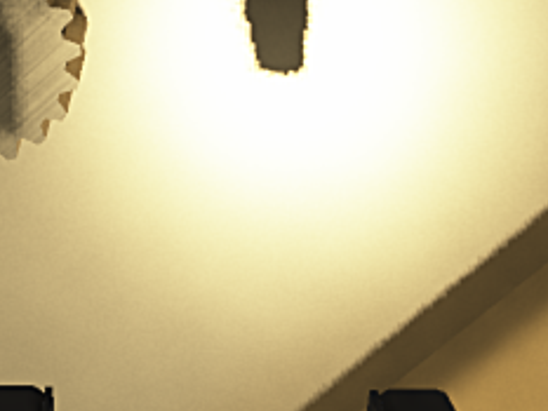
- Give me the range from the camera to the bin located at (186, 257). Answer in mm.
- Roughly 223 millimeters
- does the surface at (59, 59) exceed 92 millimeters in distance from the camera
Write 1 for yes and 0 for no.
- 1
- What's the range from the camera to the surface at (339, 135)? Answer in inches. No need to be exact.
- Roughly 8 inches
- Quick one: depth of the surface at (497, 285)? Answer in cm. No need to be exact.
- Roughly 23 centimeters
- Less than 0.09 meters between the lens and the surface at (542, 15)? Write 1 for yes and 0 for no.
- 0
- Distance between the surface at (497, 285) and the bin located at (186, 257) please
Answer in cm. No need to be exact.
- Roughly 6 centimeters
